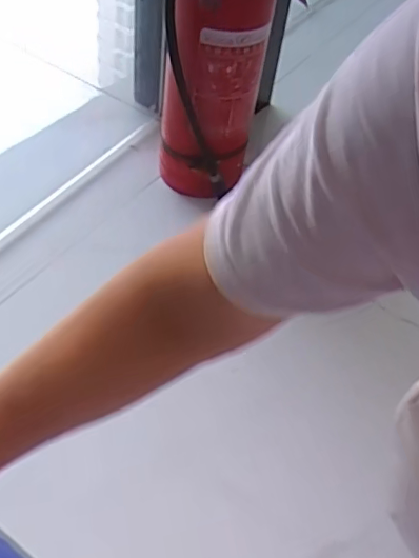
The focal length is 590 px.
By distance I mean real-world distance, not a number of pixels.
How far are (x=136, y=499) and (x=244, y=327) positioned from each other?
13.48 inches

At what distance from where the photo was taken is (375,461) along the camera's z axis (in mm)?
668

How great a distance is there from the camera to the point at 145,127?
3.666ft

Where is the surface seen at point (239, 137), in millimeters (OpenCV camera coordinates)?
(49, -232, 954)

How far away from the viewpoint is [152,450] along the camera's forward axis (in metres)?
0.647

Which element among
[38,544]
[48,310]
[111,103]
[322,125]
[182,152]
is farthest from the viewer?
[111,103]

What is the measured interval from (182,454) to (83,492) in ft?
0.351

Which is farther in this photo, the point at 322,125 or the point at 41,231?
the point at 41,231

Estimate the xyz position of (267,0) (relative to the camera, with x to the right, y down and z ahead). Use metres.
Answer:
(0.082, -0.390, 0.801)

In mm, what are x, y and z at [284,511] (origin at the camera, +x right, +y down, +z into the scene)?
(80, 246, 660)

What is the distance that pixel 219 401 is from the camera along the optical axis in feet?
2.155

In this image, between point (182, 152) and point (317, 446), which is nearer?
point (317, 446)

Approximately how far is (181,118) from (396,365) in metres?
0.511

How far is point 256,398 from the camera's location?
663 mm

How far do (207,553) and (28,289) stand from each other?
1.418 feet

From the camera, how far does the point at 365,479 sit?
0.667m

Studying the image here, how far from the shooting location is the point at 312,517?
66.1 centimetres

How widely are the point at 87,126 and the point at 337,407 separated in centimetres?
71.1

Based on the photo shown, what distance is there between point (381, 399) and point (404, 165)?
0.478 m

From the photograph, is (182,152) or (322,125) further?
(182,152)

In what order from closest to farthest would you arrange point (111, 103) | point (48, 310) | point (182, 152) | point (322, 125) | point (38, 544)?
point (322, 125), point (38, 544), point (48, 310), point (182, 152), point (111, 103)

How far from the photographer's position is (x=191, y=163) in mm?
976

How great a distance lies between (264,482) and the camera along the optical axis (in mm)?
664
